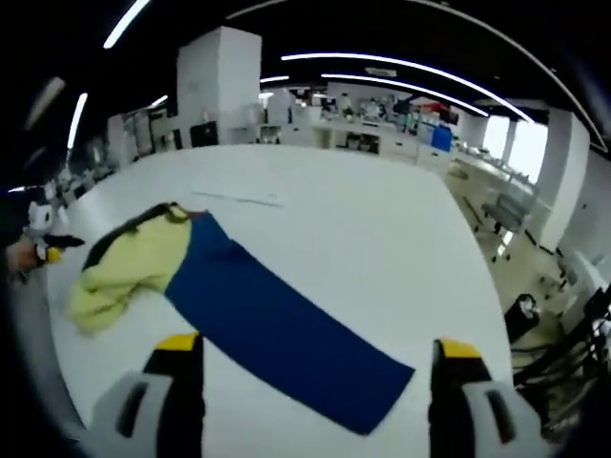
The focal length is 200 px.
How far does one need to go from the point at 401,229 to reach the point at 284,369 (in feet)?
1.041

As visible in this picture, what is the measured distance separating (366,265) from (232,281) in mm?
191

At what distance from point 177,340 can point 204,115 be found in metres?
3.070

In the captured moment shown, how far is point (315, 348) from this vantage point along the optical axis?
188mm

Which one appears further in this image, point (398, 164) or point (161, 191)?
point (398, 164)

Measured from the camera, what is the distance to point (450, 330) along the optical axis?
188 millimetres

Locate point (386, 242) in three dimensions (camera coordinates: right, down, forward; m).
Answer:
(0.122, -0.003, 0.329)

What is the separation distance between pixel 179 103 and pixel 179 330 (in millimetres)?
3606

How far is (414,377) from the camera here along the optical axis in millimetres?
148

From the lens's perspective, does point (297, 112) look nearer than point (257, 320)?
No

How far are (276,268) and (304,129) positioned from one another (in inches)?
87.63

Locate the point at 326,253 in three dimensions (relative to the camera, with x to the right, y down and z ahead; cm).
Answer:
(1.7, 1.4, 30.6)

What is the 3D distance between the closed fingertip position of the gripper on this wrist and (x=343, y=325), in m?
0.091

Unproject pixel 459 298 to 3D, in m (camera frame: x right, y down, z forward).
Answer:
(0.208, 0.077, 0.227)

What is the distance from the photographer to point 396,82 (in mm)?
3963

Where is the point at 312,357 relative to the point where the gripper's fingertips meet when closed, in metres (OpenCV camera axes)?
(-0.014, 0.059, 0.052)

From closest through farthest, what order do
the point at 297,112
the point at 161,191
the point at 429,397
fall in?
the point at 429,397 < the point at 161,191 < the point at 297,112

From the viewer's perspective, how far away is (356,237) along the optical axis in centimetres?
34.0

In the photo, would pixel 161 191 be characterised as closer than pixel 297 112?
Yes

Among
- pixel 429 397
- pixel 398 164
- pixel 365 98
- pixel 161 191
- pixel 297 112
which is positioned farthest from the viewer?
pixel 365 98

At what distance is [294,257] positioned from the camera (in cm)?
29.9

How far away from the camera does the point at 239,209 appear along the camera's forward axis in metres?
0.406

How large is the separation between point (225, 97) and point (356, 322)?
3071 mm

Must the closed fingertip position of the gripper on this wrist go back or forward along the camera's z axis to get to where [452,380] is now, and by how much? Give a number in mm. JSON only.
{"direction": "back", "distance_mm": 74}

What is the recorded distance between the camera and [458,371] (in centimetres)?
5.8

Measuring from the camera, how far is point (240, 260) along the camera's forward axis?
0.285 meters

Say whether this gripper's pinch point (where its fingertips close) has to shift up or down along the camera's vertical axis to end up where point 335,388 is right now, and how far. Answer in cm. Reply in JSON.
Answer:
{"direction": "down", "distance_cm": 7.7}
